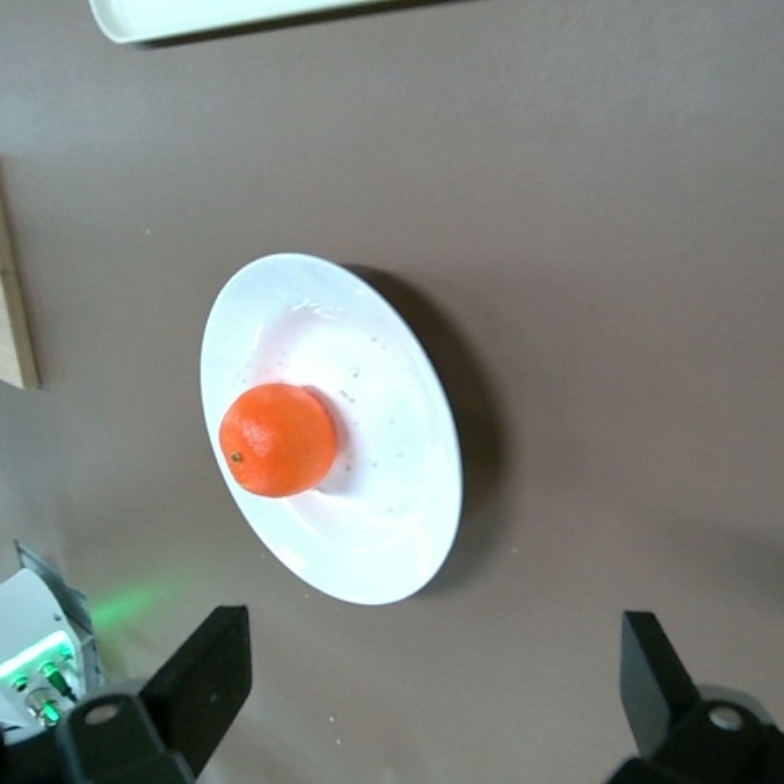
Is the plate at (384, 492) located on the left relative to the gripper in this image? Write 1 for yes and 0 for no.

1

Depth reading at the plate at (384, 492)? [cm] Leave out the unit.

40.9

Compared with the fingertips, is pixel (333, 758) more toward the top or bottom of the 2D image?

bottom

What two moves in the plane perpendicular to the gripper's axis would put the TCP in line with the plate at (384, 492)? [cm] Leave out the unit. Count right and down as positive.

[-5.0, 3.2]

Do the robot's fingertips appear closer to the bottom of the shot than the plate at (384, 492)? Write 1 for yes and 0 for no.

1

